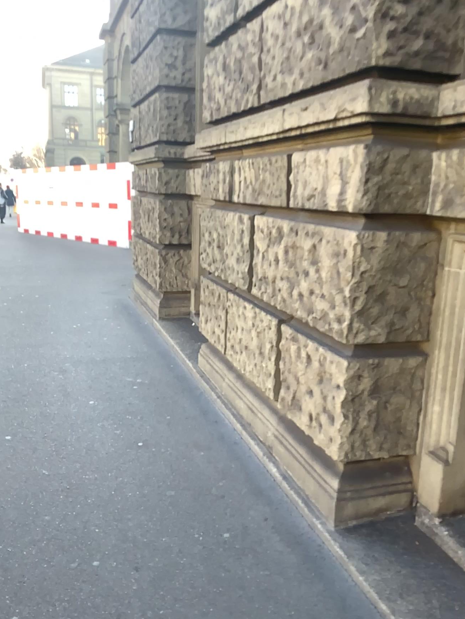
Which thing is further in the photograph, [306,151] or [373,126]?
[306,151]

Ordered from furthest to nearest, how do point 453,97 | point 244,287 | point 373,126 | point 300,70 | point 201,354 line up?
point 201,354, point 244,287, point 300,70, point 373,126, point 453,97

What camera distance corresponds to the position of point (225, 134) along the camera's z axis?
3575 millimetres

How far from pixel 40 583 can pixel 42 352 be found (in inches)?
121

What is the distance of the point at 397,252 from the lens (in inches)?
86.8

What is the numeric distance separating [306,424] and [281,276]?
28.9 inches

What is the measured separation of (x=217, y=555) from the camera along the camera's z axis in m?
2.27

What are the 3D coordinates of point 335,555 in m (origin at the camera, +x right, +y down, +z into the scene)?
(0.41, 0.98, 2.24)

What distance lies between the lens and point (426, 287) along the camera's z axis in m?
2.27

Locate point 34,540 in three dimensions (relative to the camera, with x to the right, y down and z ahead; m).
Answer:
(-0.83, 0.97, 2.36)

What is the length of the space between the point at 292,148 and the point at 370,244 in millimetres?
783

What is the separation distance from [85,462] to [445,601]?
1.87 meters

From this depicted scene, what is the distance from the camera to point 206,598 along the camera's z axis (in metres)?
2.03

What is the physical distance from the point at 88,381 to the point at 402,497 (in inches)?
101

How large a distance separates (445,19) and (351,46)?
333 mm

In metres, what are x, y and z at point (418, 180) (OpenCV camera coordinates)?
(0.70, -0.48, 2.14)

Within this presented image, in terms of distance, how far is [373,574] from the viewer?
6.92 ft

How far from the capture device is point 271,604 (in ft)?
6.60

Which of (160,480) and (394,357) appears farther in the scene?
(160,480)

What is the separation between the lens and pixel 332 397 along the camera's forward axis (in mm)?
2390

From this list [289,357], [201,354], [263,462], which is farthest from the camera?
[201,354]

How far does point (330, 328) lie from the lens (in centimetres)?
237

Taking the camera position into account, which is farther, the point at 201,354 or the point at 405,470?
the point at 201,354
